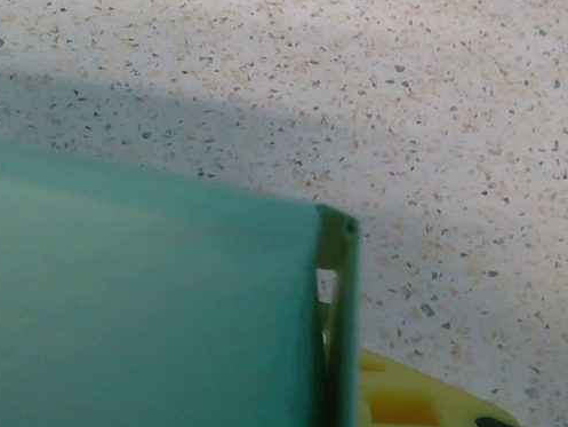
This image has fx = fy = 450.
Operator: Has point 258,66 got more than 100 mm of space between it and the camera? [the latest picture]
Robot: yes
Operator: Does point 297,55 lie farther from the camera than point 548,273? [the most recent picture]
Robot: yes
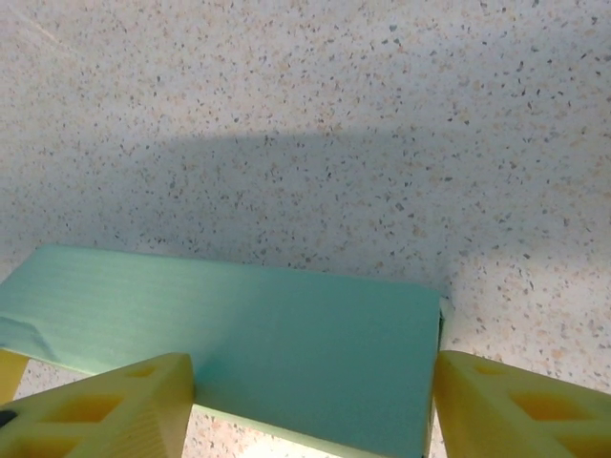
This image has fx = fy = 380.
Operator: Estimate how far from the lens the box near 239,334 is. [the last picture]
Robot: The camera is 102 mm from the box near 239,334.
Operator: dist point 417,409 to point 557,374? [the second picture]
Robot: About 126 mm.
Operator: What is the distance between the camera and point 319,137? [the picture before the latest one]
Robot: Estimated at 176 mm.
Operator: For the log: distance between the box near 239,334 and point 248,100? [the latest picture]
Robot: Roughly 183 mm in a straight line.
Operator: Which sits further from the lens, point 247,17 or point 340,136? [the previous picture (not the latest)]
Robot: It would be point 247,17.
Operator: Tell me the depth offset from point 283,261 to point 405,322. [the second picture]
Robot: Close to -127 mm.
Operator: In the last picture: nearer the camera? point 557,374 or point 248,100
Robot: Point 557,374 is nearer the lens.
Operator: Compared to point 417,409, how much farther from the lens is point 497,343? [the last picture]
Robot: 96 mm farther.
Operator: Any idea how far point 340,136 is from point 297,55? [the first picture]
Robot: Estimated: 45 mm.
